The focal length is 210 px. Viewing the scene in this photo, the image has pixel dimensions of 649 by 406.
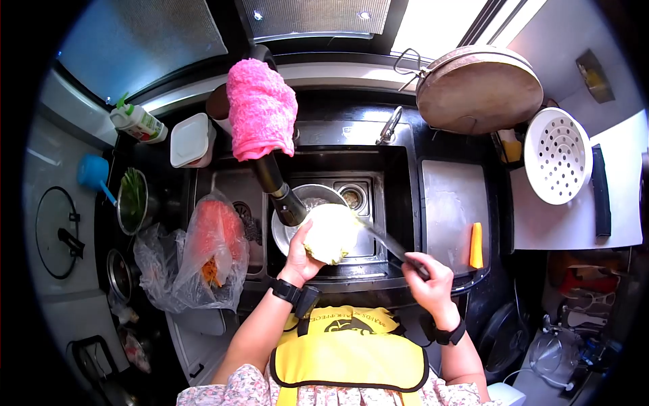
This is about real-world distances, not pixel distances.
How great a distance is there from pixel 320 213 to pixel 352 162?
43.2 centimetres

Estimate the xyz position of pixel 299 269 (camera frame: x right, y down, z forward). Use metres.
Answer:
(-0.082, 0.136, 0.389)

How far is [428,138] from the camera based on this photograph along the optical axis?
551mm

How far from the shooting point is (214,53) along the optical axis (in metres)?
0.343

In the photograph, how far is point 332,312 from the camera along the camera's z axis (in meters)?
0.406

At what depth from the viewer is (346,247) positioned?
43.3 cm

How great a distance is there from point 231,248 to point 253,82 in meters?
0.425

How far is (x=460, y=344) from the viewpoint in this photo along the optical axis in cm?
26.7

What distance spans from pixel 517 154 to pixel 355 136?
553mm

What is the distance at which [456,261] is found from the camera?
1.633 ft

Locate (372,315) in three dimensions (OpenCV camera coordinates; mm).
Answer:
(69, 250, 400)

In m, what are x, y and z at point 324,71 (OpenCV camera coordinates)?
(-0.043, -0.335, 0.467)

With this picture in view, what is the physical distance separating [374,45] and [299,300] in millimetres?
631

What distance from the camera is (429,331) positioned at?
1.063 feet

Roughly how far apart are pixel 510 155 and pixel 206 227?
899 mm

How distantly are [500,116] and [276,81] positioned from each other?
1.842ft

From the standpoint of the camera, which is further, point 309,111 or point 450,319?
point 309,111

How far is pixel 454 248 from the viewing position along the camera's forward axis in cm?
50.4

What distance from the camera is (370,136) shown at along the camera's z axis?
53.7 cm
